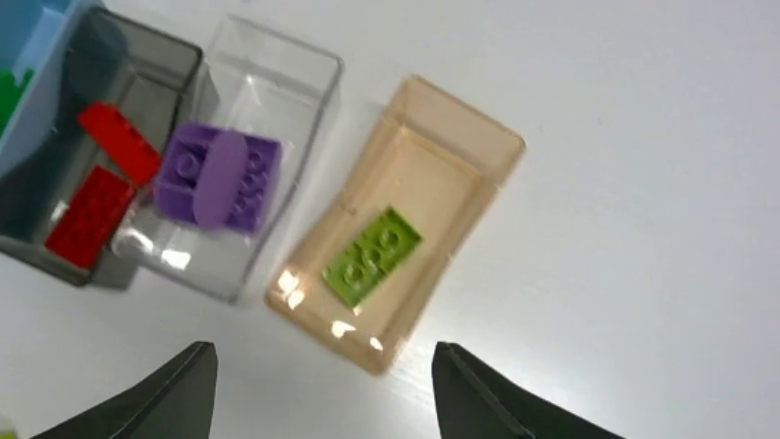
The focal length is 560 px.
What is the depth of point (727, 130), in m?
0.387
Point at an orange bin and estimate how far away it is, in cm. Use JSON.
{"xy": [465, 135], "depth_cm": 35.2}
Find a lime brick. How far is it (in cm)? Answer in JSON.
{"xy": [369, 253], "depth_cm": 36.3}
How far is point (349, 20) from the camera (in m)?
0.405
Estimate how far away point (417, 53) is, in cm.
40.0
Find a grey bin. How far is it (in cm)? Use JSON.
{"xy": [139, 49], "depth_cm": 37.3}
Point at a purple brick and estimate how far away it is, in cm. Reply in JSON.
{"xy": [222, 176], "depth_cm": 33.9}
